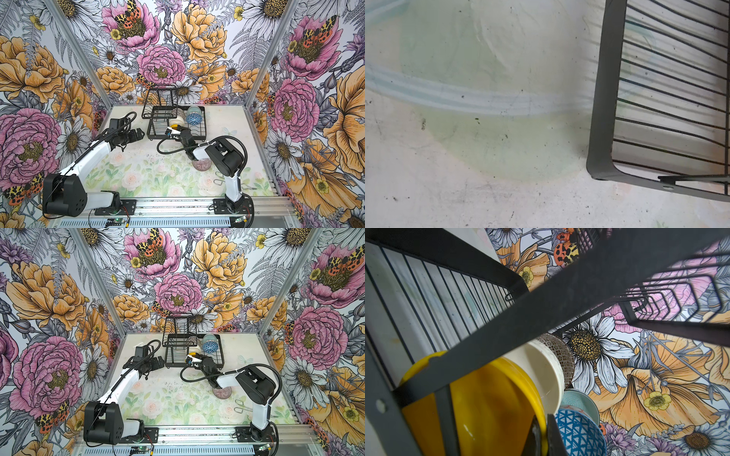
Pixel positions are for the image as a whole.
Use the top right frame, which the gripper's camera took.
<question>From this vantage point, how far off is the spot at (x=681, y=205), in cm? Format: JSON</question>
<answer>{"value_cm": 24.5}</answer>
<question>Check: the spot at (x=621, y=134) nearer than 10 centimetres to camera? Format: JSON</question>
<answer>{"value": false}</answer>
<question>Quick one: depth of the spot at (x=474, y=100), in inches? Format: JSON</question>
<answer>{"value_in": 8.9}</answer>
